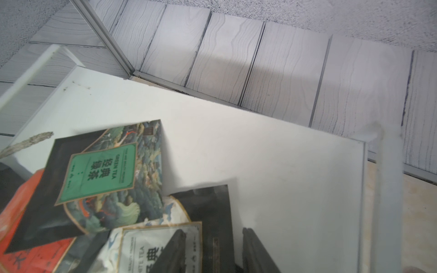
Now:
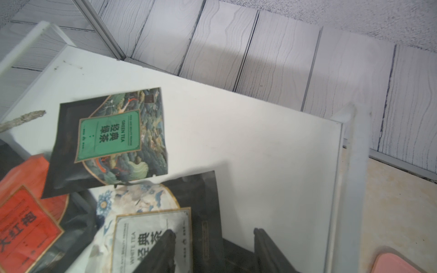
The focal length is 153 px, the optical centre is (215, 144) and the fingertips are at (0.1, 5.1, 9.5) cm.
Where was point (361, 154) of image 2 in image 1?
[393, 185]
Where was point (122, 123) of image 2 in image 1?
[116, 158]
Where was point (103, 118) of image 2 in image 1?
[97, 153]
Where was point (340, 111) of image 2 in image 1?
[362, 129]
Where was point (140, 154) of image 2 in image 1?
[132, 193]
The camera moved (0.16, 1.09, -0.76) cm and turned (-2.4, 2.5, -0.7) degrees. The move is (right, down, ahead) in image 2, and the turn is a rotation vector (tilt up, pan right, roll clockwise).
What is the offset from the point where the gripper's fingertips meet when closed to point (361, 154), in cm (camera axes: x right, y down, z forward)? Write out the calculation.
In image 1: (393, 185)
Lens distortion: small
Without the rotation = (393, 185) rotated by (2.4, -2.5, 0.7) degrees = (376, 178)
Parallax in y = 178 − 154 = 24 px
Pixels from centre = 178 − 144 = 34 px
Depth = (focal length × move down − pixels from centre × move ahead) / parallax = (153 × 1.09 − 34 × (-0.76)) / 24 = (166.77 − (-25.84)) / 24 = 192.61 / 24 = 8.0 cm
Right of the camera = (x − centre x) × depth / focal length = (361 − 215) × 8.0 / 153 = 7.6 cm
Down from the camera = (y − centre y) × depth / focal length = (154 − 144) × 8.0 / 153 = 0.5 cm
Offset = (right, down, depth) − fingertips = (7.6, 0.5, 8.0) − (0.1, 5.1, 9.5) = (7.5, -4.6, -1.5) cm
Between the fingers? no
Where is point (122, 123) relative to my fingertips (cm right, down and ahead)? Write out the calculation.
In image 1: (116, 158)
Lens distortion: small, but non-square pixels can throw off triangulation
Estimated depth ≈ 13.0 cm
Right of the camera = (x − centre x) × depth / focal length = (122 − 215) × 13.0 / 153 = -7.9 cm
Down from the camera = (y − centre y) × depth / focal length = (123 − 144) × 13.0 / 153 = -1.8 cm
Offset = (right, down, depth) − fingertips = (-7.9, -1.8, 13.0) − (0.1, 5.1, 9.5) = (-8.0, -6.9, 3.5) cm
Between the fingers? no
